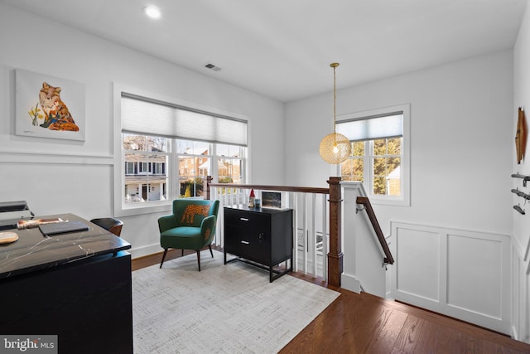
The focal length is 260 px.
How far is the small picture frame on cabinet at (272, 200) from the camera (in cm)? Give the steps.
Opposite edges: (261, 199), (282, 199)
Actual span: about 24.7 cm
Apparent span = 282 - 261 = 21 px
Distance from the camera = focal length * actual span / apparent span = 260 * 24.7 / 21 = 305.8 cm
